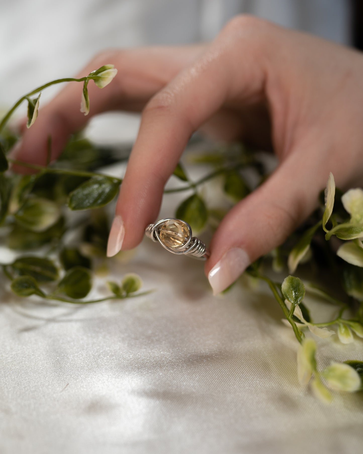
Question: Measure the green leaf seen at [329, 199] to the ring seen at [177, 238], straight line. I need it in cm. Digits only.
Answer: 4.8

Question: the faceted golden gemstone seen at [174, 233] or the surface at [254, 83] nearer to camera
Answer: faceted golden gemstone seen at [174, 233]

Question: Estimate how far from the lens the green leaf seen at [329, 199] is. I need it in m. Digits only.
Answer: 0.181

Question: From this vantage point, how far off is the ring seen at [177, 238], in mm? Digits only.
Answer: 193

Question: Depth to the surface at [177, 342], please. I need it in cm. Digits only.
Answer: 20.2

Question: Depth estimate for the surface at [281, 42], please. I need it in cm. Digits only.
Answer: 24.2

